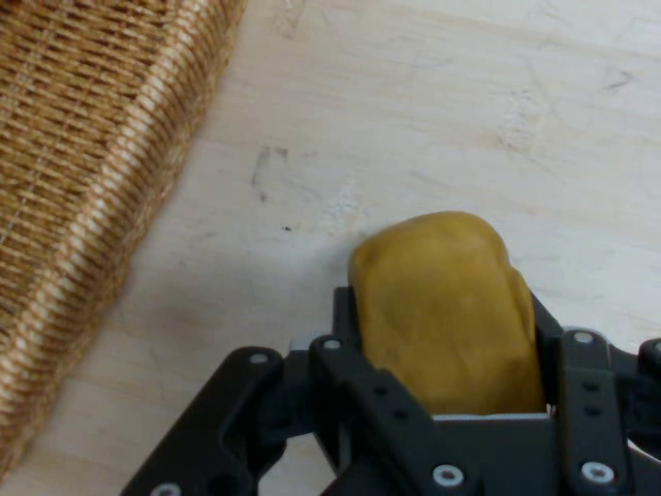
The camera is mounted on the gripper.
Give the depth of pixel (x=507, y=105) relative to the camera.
23.1cm.
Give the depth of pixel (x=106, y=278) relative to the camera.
17.2cm.
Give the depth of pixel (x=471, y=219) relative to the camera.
18.1cm.
